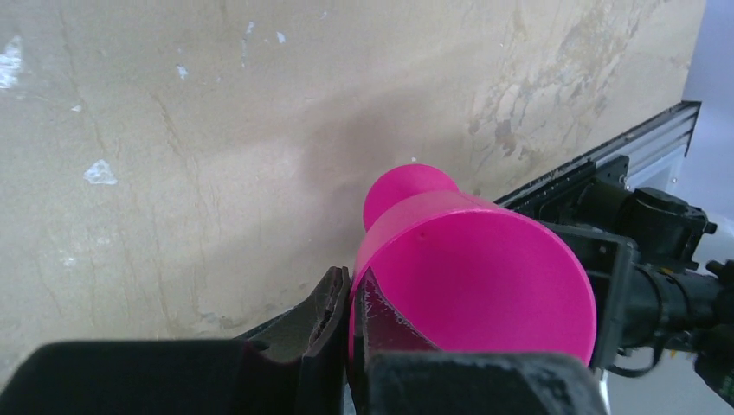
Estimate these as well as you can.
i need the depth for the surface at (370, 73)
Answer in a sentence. The camera is 30.9 cm from the surface at (370, 73).
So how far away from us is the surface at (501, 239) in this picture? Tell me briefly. Approximately 14.0 cm.
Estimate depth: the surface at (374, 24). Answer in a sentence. It's about 29.5 cm away.
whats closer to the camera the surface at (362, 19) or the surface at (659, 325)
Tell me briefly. The surface at (659, 325).
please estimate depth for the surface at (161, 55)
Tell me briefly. Roughly 23.2 cm.
